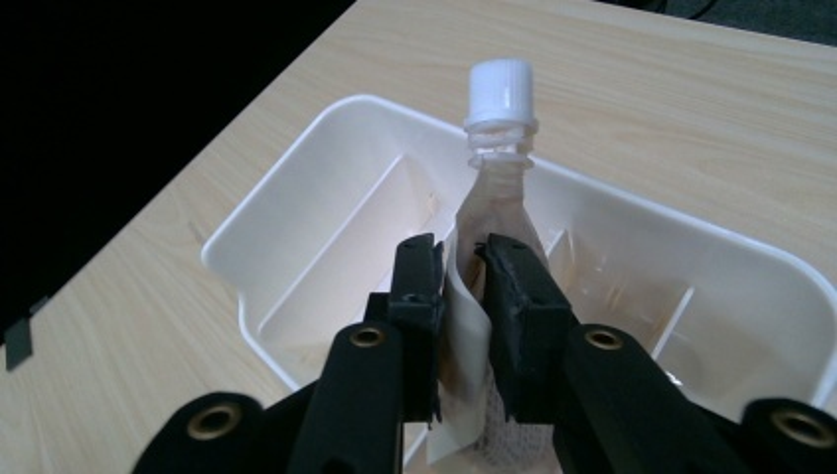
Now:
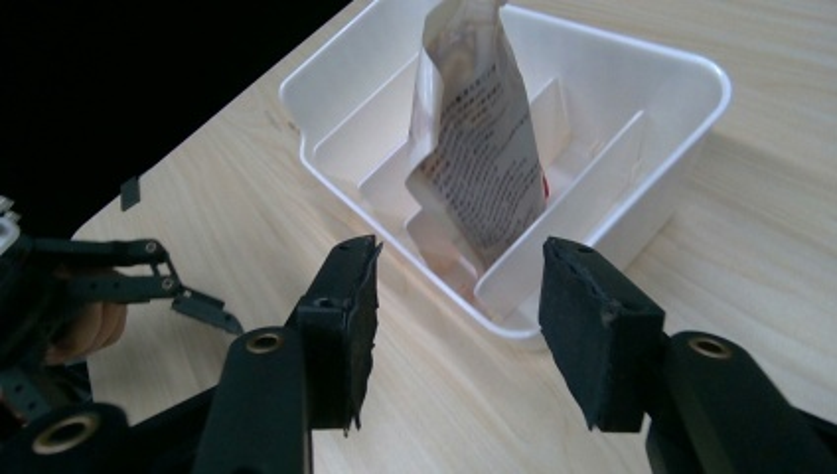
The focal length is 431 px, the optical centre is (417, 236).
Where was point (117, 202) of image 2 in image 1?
[2, 357]
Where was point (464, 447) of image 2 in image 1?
out of view
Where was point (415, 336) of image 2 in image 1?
out of view
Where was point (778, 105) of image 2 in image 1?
[810, 222]
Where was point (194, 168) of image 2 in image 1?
[103, 304]
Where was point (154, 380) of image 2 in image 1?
out of view
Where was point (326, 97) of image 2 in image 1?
[266, 248]
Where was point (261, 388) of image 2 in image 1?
on the gripper
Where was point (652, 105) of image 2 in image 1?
[705, 280]
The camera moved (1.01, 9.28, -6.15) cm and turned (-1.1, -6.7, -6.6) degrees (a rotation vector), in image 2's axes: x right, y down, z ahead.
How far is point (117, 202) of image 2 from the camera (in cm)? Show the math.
Same point in image 1: (2, 357)
Lens distortion: small
Without the rotation = (2, 357) rotated by (1.1, 6.7, 6.6) degrees = (82, 296)
Shift in y = 296 - 202 = 94 px
Pixels from centre = 296 - 236 = 60 px
Depth = (focal length * move down - pixels from centre * move ahead) / shift = (431 * 9.28 - 60 * (-6.15)) / 94 = (3999.68 - (-369)) / 94 = 4368.68 / 94 = 46.5 cm
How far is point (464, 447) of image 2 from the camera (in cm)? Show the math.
Same point in image 1: out of view, so can't triangulate
Depth by eye ~ 22.5 cm
